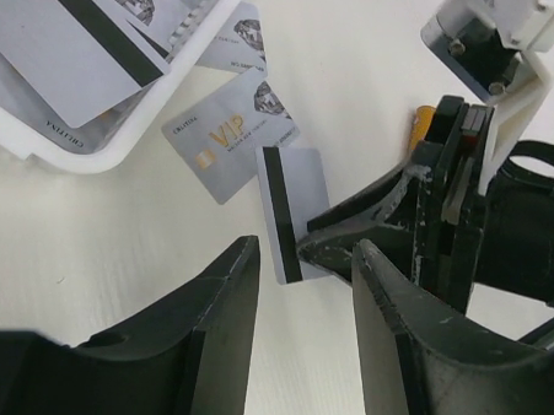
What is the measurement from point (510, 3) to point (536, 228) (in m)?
0.095

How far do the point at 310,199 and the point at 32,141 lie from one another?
173mm

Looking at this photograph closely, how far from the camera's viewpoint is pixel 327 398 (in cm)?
28.4

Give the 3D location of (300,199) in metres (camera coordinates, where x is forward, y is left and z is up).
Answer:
(0.306, -0.015, 0.005)

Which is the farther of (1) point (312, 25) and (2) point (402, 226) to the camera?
(1) point (312, 25)

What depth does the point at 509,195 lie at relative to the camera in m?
0.204

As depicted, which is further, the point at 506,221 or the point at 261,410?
the point at 261,410

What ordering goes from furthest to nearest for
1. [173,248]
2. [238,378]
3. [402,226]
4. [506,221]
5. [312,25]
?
[312,25], [173,248], [402,226], [506,221], [238,378]

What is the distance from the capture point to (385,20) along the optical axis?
0.410 meters

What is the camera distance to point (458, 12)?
15.8cm

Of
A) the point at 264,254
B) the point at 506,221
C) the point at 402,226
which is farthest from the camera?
the point at 264,254

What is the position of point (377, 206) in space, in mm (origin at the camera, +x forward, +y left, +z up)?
(241, -51, 0)

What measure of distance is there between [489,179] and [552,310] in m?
0.353

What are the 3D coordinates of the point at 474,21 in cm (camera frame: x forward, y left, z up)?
(15.7, -6.7, 6.3)

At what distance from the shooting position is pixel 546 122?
565mm

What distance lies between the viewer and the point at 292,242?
0.294m

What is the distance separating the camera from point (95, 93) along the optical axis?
208 mm

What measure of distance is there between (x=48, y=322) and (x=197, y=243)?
0.079m

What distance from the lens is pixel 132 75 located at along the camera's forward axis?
215 millimetres

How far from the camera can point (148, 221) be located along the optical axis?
0.798 ft

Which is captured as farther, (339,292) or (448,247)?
(339,292)

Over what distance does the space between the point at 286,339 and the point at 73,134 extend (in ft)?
0.513

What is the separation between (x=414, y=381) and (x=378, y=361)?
1.14 inches
